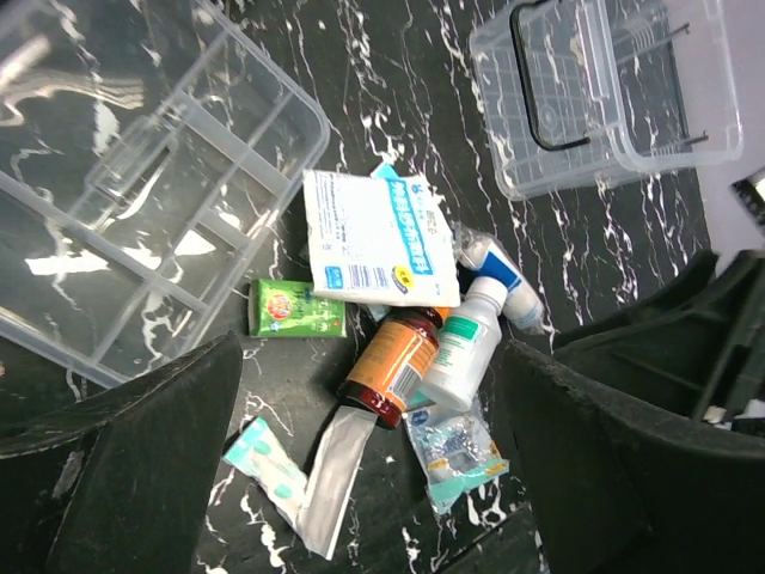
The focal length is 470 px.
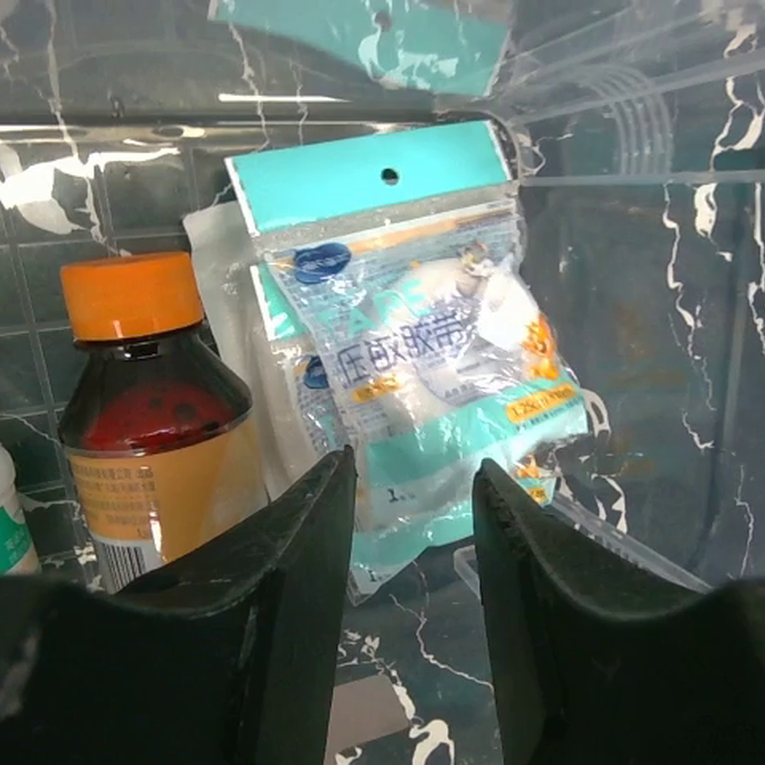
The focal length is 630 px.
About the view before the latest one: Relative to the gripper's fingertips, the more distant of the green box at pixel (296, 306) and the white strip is the white strip.
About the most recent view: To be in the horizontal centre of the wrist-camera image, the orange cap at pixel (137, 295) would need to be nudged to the right.
